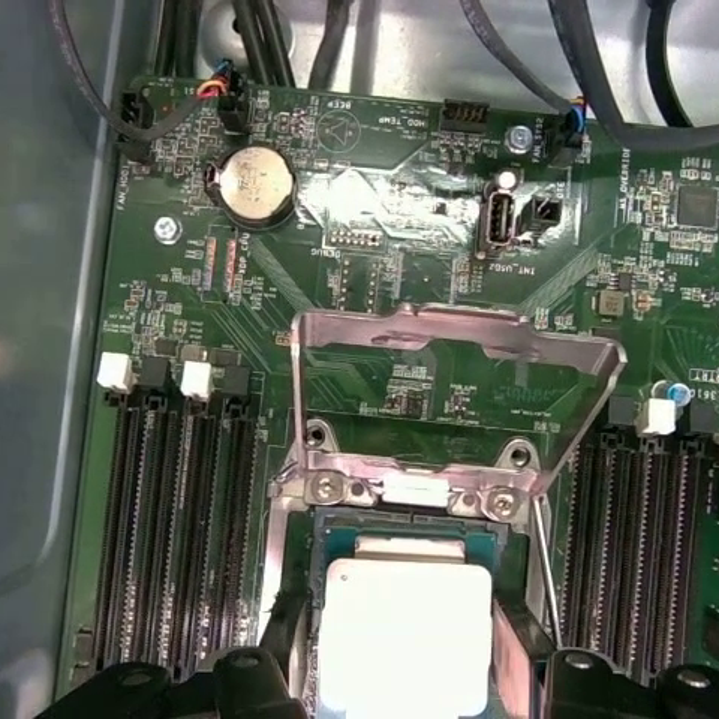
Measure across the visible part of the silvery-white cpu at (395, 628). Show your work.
Real span: about 4.2 cm
Endpoints: (319, 625), (491, 633)
Span in the image = sqrt((491 - 319)^2 + (633 - 625)^2) = 172 px
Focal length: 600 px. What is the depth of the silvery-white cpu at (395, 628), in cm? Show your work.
Depth = focal length * real span / span in the image = 600 * 4.2 / 172 = 14.7 cm
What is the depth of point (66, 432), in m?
0.154
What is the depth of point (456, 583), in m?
0.146
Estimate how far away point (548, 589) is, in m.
0.151
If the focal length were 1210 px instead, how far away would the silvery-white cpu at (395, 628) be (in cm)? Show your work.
Depth = focal length * real span / span in the image = 1210 * 4.2 / 172 = 29.5 cm
